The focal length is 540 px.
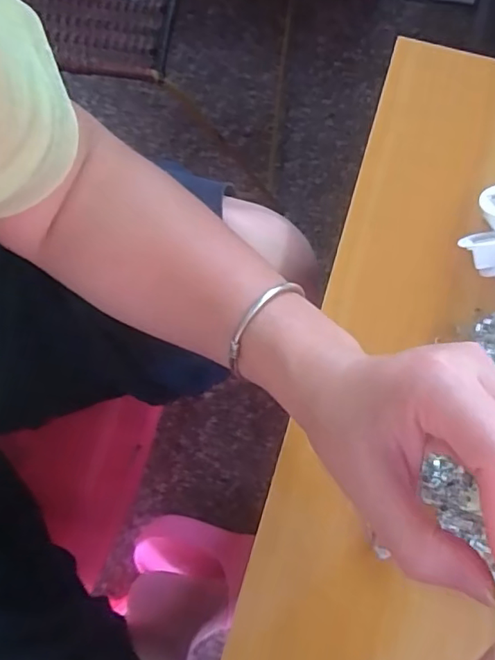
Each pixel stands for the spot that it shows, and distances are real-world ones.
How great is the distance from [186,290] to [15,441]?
32.6 cm

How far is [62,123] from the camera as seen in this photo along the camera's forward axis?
0.283m

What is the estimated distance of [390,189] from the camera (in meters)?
0.315

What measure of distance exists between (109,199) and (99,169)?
0.062 ft

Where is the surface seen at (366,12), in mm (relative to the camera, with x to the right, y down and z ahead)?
(217, -577, 917)

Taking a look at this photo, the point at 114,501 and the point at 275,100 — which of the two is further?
the point at 275,100

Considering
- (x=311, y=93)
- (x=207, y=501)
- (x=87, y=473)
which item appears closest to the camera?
(x=87, y=473)

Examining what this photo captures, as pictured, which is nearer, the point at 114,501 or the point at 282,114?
the point at 114,501

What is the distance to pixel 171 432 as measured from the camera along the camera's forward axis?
2.718 ft

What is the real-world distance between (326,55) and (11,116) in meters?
0.789

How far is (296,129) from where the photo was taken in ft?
2.906

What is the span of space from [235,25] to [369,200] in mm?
790

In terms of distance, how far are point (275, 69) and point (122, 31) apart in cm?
36.8

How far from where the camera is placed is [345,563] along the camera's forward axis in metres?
0.276

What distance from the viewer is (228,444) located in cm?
80.6

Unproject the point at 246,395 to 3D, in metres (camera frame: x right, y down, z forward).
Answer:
(0.004, 0.096, 0.816)

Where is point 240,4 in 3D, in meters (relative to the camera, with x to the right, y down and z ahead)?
(-0.009, -0.578, 0.931)

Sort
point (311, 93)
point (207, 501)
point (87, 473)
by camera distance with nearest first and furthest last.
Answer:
1. point (87, 473)
2. point (207, 501)
3. point (311, 93)

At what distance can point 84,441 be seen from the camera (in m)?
0.537

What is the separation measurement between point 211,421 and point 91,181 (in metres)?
0.562

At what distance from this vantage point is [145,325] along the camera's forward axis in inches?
12.26

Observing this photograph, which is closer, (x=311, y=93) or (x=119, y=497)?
(x=119, y=497)

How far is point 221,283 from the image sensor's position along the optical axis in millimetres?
264
